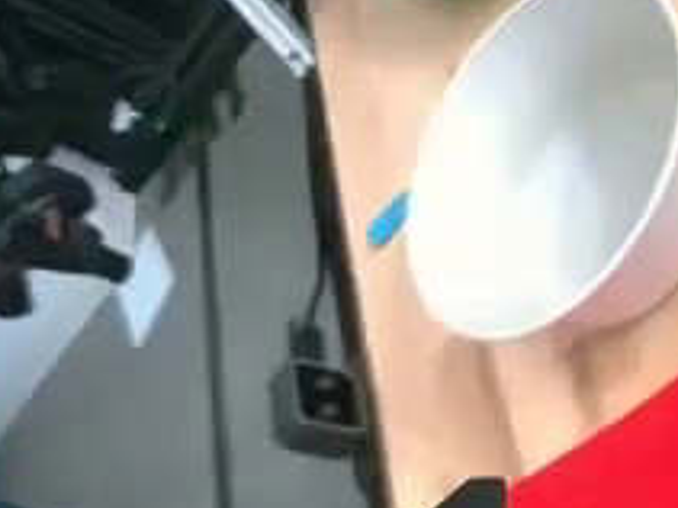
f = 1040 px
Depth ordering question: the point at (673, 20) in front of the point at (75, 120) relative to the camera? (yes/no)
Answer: Yes
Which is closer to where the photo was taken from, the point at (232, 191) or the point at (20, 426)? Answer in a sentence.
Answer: The point at (232, 191) is closer.
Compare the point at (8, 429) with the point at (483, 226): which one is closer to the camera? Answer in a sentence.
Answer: The point at (483, 226) is in front.
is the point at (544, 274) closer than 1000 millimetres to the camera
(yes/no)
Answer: Yes
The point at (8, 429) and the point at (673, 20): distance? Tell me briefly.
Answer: Somewhere around 4039 millimetres.
